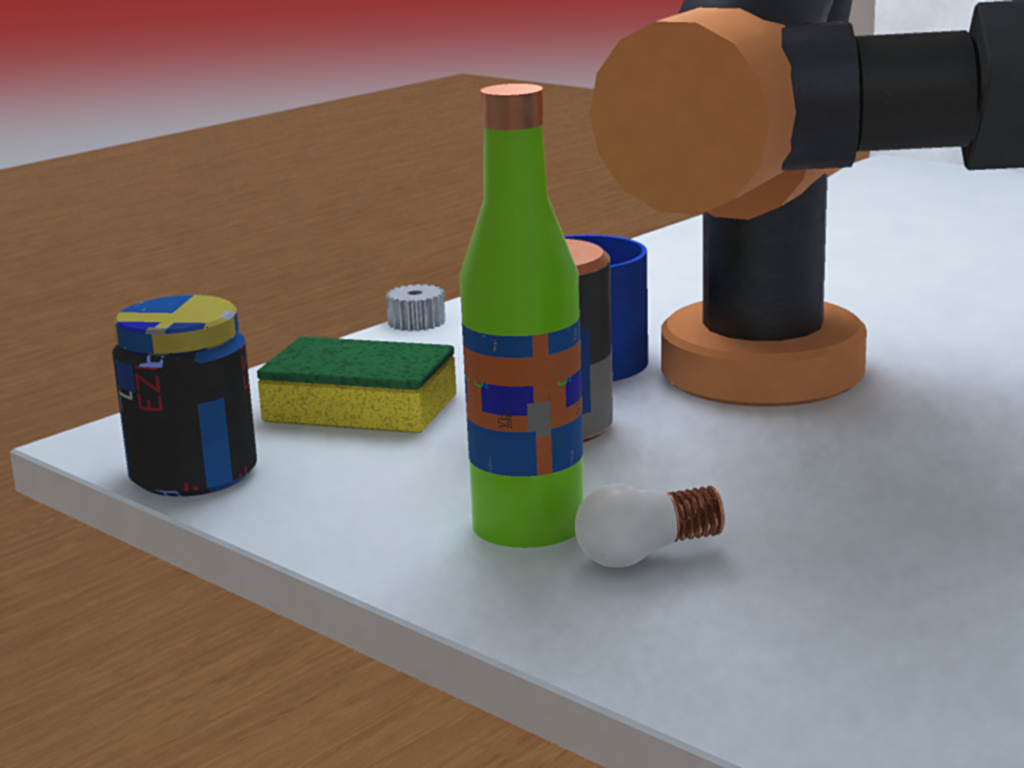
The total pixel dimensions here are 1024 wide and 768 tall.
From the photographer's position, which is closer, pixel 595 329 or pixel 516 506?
pixel 516 506

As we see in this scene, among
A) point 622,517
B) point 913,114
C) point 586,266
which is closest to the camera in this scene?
point 622,517

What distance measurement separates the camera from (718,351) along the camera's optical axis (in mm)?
1011

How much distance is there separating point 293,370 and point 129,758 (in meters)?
1.28

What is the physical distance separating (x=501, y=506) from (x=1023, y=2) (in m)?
0.38

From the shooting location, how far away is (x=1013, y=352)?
109.0 cm

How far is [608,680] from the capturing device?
71.0 cm

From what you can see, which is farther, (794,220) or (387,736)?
(387,736)

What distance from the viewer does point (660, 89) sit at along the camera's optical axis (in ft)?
2.75

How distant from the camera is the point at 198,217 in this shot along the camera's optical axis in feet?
16.09

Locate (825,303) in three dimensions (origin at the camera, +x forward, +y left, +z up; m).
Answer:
(1.092, -0.211, 0.054)

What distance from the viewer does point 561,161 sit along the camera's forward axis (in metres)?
5.44

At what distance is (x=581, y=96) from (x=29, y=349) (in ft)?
10.91

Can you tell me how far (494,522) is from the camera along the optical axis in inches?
33.01

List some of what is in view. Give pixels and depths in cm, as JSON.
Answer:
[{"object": "bulb", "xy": [644, 521], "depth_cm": 79.3}, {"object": "bottle", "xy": [521, 339], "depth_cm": 79.9}]

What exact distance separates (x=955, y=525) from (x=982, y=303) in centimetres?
39.2

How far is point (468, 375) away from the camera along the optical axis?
0.82 m

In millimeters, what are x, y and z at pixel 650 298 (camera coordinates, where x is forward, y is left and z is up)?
(1237, -105, 65)
